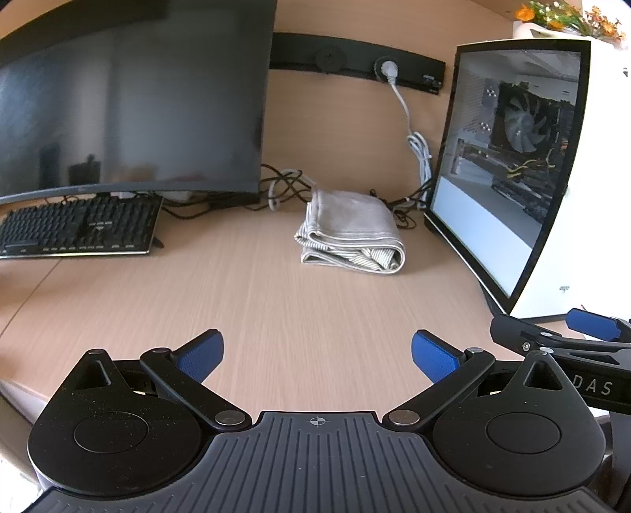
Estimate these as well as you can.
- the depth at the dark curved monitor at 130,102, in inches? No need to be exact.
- 14 inches from the camera.
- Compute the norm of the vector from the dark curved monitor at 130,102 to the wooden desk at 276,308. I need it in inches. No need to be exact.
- I'd say 16 inches.
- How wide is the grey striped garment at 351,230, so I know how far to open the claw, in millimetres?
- Best guess: 151 millimetres.
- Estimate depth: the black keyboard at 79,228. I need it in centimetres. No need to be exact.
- Maybe 39 centimetres.
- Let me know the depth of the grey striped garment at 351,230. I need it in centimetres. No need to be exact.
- It's roughly 44 centimetres from the lens.
